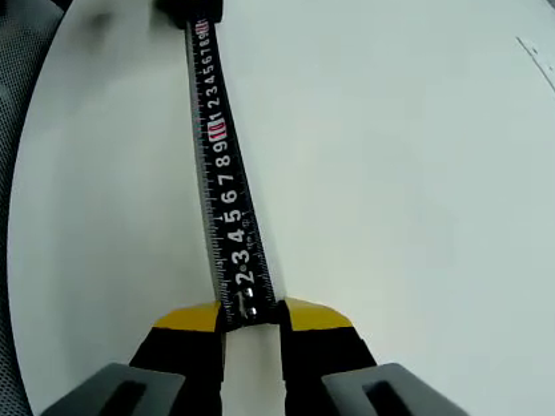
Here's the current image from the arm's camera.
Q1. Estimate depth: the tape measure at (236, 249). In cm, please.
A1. Approx. 12.4 cm.

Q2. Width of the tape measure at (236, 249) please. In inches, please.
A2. Approx. 1.0 in.

